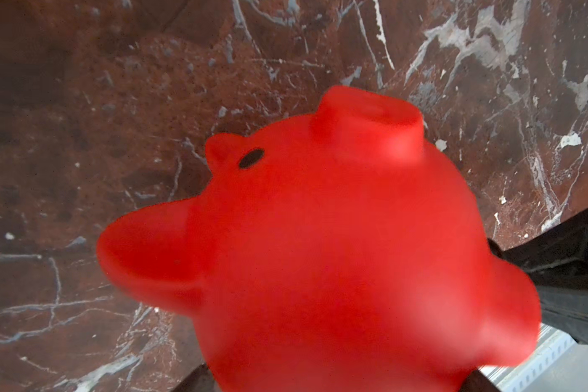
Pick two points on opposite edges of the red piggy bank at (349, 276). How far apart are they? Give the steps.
Actual span ~ 8.9 cm
Opposite edges: (222, 389), (462, 178)
Span in pixels = sqrt((462 - 222)**2 + (389 - 178)**2) = 320 px
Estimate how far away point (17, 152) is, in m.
0.10
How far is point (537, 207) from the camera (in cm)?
24.0
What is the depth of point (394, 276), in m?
0.07
